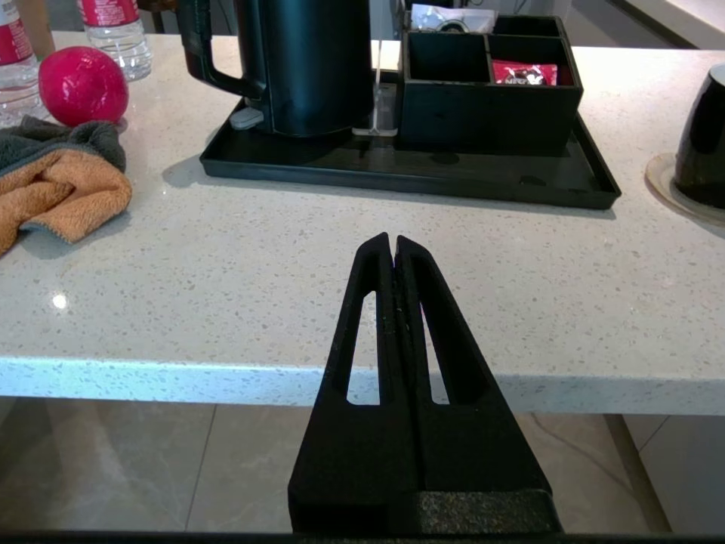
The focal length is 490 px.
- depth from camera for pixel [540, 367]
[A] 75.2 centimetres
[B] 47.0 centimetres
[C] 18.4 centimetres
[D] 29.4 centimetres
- [D]
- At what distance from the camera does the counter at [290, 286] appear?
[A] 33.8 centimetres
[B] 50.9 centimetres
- [A]
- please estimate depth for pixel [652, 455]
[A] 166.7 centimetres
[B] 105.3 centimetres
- [B]
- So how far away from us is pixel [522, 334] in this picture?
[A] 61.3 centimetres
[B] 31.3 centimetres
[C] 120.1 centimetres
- [B]
